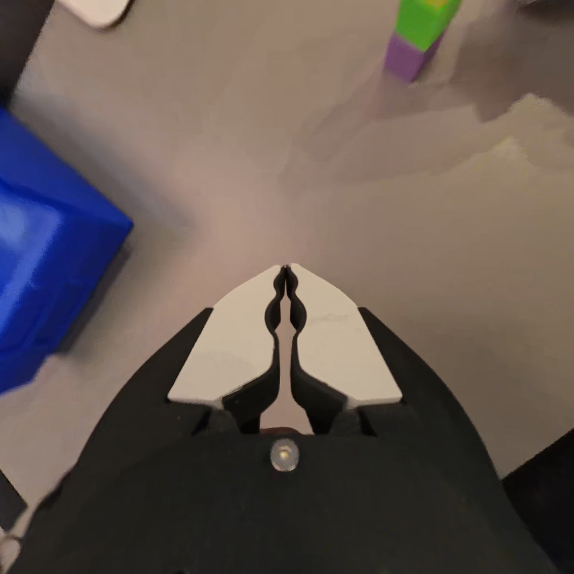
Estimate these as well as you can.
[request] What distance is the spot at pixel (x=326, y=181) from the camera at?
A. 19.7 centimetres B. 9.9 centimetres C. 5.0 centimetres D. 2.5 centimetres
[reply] A
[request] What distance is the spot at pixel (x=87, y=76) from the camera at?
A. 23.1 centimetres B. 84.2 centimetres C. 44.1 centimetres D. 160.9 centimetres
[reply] A
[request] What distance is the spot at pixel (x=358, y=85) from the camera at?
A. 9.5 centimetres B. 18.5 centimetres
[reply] B
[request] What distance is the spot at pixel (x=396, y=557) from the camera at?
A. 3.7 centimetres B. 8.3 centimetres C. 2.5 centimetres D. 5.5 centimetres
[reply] A
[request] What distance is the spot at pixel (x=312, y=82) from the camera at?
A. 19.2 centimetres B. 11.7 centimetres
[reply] A
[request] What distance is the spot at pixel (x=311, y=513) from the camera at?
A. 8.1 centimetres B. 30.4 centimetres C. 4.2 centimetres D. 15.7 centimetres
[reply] C
